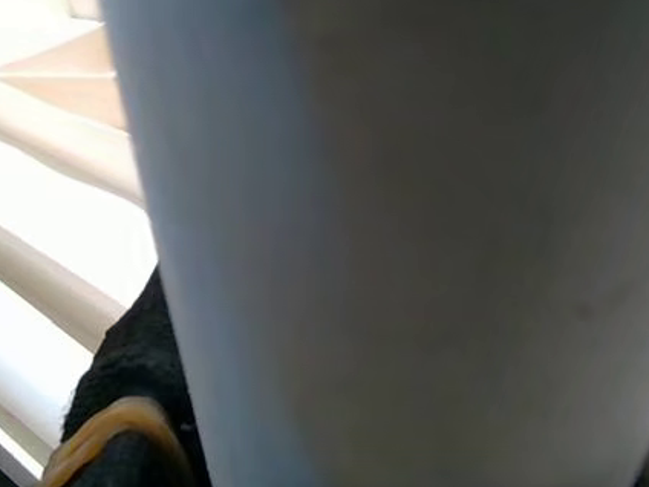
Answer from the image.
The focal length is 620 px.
Along the viewing direction, how far away is point (x=420, y=400) (metres)?
Approximately 0.063 metres
Estimate how far from the lens the leg @ (x=438, y=170) is. Answer in metres.
Approximately 0.051 metres
Find the depth of point (x=542, y=35). Answer in metres.
Approximately 0.046 metres
For this image, determine the depth of point (x=606, y=52). Answer in metres.
Approximately 0.046 metres
Give the 3D distance separating point (x=525, y=398) and the leg @ (x=438, y=170). Answer in metres.
Approximately 0.026 metres
Let me know the depth of point (x=276, y=406). Answer in metres.
Approximately 0.066 metres
